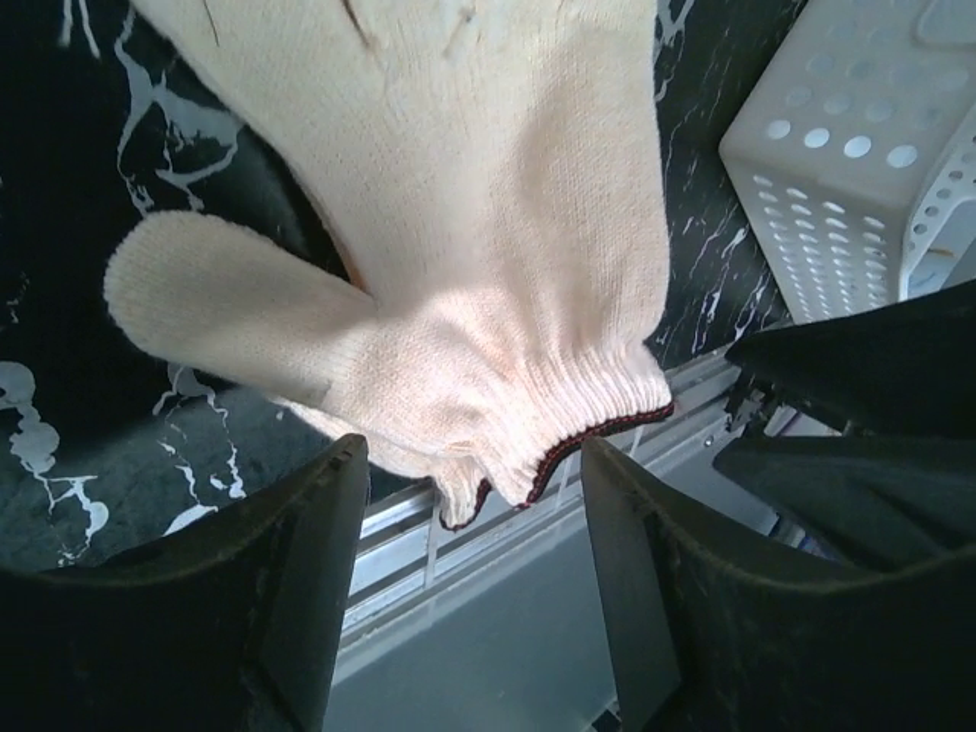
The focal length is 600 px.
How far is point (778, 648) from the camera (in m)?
0.05
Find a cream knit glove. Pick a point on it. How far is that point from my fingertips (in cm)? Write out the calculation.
Where the fingertips would meet: pixel (473, 446), depth: about 14.9 cm
Cream knit glove: pixel (468, 144), depth: about 14.8 cm
Ahead = object depth - fingertip depth = 14.8 - 14.9 = -0.1 cm
Right of the fingertips: about -0.1 cm
Down from the fingertips: about -7.5 cm
Total distance = sqrt(ahead^2 + right^2 + down^2) = sqrt((-0.1)^2 + (-0.1)^2 + (-7.5)^2) = 7.5 cm
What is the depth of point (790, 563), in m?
0.07
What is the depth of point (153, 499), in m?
0.15
